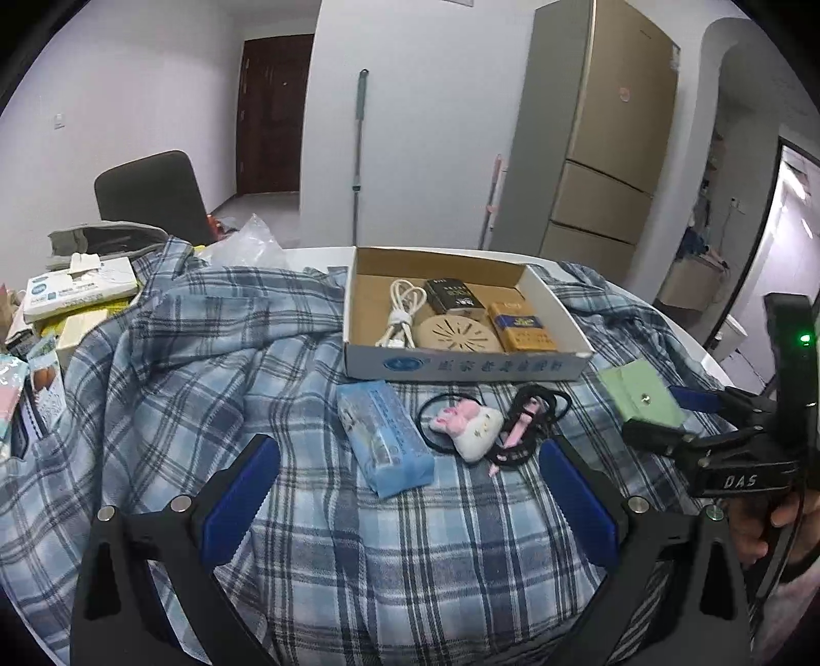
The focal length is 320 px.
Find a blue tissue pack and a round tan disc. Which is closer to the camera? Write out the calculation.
Blue tissue pack: pixel (394, 459), depth: about 18.1 cm
Round tan disc: pixel (442, 331), depth: about 30.1 cm
Compare the depths: 18.1 < 30.1
Answer: blue tissue pack
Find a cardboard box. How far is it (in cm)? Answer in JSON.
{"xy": [493, 281], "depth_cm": 41.6}
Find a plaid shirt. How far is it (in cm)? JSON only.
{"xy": [468, 567], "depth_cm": 15.0}
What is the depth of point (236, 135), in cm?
276.0
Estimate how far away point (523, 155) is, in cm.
112.6
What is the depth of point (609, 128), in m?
0.749
